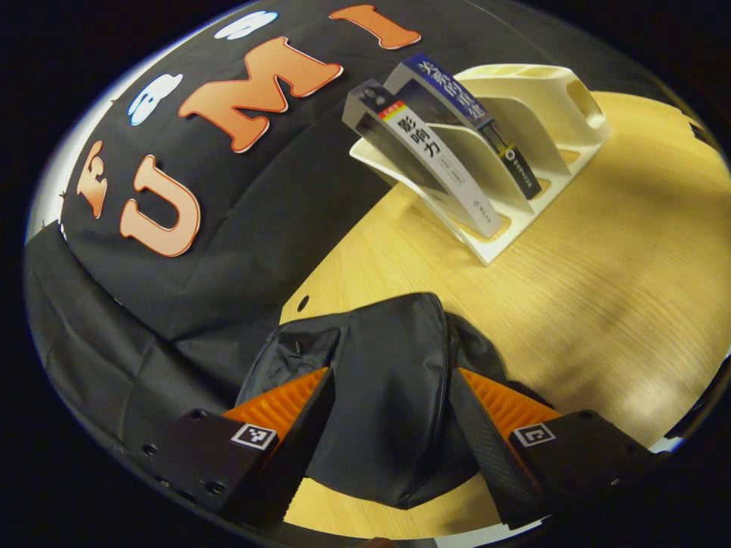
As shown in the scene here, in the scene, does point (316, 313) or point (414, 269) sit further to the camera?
point (316, 313)

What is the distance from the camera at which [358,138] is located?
0.56 meters

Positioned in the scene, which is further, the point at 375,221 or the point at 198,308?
the point at 198,308

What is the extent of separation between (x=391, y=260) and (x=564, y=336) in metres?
0.31

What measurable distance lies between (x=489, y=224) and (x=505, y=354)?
0.550ft

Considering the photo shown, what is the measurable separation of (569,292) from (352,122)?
345 millimetres

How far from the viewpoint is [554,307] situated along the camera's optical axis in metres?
0.16

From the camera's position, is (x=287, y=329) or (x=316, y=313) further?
(x=316, y=313)

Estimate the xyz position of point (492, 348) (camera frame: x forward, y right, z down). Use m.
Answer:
(0.180, 0.108, 0.073)

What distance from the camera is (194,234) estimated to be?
24.03 inches

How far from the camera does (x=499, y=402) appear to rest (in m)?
0.09

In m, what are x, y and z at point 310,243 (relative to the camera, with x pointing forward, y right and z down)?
(0.718, -0.168, -0.105)

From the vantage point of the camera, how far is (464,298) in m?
0.25

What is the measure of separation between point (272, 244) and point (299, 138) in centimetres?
35.7

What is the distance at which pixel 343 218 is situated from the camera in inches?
27.43

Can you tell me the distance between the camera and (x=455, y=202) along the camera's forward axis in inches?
9.85

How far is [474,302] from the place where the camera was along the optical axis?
0.771ft

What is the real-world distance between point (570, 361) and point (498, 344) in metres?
0.07

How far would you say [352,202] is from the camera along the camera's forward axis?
67.2cm

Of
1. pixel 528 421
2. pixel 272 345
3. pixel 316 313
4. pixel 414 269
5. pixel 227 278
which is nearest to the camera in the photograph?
pixel 528 421

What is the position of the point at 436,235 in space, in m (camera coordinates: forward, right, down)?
(0.361, 0.109, -0.068)

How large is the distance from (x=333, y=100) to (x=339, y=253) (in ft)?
1.61

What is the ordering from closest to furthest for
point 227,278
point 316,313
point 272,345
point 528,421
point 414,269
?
point 528,421 < point 414,269 < point 272,345 < point 316,313 < point 227,278
